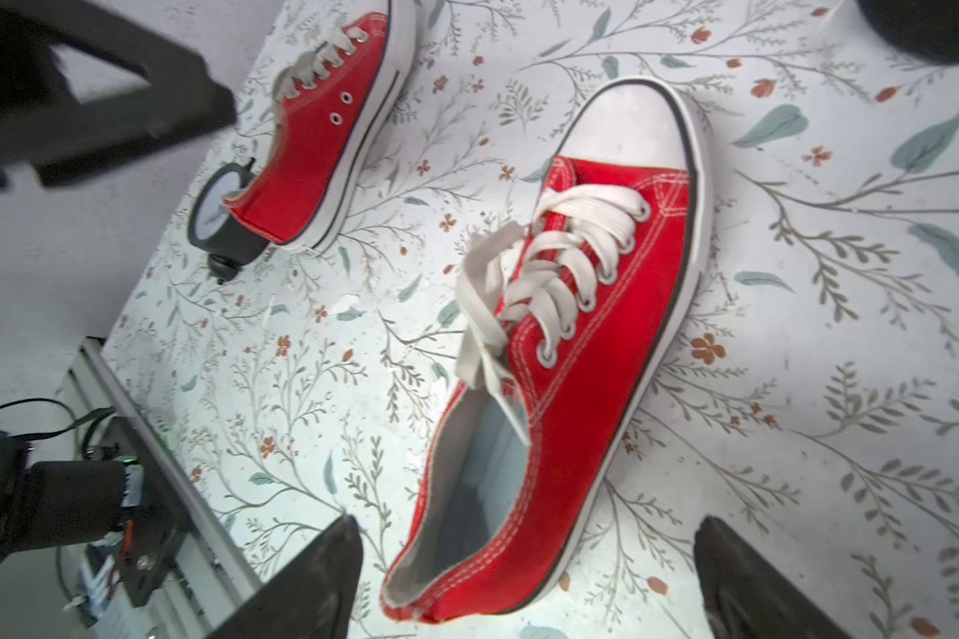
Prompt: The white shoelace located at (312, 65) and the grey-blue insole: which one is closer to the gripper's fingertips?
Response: the grey-blue insole

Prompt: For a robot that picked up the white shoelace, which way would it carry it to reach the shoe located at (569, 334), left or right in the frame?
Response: right

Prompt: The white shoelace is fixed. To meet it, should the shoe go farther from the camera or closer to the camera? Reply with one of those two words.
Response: farther

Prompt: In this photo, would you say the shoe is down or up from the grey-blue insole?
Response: up

